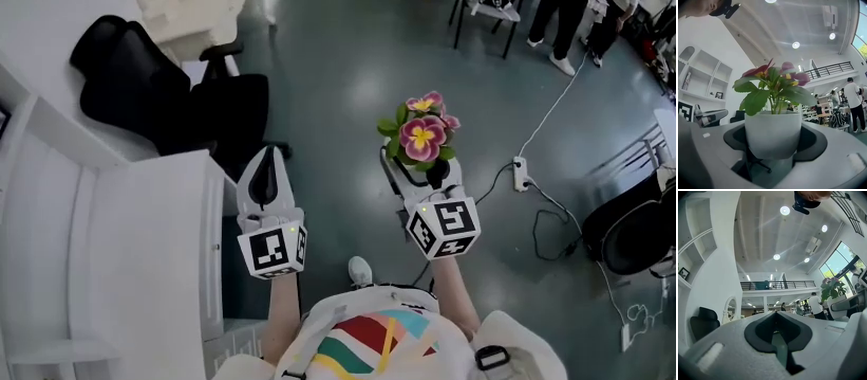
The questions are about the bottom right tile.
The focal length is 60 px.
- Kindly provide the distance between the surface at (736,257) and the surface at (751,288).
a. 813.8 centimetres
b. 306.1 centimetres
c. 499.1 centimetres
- b. 306.1 centimetres
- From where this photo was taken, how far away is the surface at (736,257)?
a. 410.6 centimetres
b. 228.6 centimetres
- a. 410.6 centimetres
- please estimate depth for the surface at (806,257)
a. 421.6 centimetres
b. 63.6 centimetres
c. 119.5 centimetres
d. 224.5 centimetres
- a. 421.6 centimetres
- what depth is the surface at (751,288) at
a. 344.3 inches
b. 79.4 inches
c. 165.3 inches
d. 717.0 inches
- c. 165.3 inches
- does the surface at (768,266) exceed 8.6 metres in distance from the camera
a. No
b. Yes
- a. No
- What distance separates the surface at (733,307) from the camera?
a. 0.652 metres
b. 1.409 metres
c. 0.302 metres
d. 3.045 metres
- b. 1.409 metres
